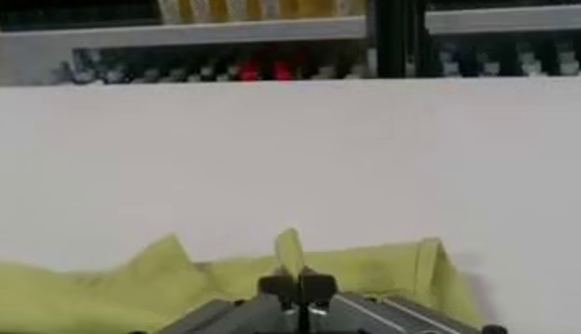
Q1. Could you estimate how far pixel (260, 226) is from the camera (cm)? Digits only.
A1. 34.5

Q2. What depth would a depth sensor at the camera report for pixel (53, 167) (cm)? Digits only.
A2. 45.1

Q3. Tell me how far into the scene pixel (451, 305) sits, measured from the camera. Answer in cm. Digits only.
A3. 27.0

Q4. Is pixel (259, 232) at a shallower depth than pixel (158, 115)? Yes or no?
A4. yes

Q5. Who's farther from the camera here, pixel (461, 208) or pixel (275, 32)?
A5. pixel (275, 32)

